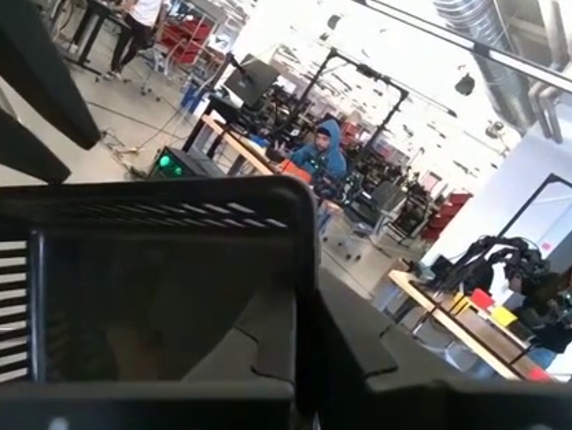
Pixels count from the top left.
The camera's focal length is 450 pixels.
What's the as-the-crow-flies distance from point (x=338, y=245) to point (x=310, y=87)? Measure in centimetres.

approx. 171 cm

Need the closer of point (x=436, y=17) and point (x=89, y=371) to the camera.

point (x=89, y=371)

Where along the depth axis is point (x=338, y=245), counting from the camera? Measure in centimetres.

approx. 498 cm

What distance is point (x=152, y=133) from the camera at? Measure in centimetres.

approx. 443 cm

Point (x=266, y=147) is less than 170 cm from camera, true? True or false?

false

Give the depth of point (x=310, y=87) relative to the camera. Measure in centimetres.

approx. 468 cm

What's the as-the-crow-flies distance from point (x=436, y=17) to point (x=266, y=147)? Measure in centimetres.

approx. 194 cm

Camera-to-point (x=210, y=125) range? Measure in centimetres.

approx. 364 cm

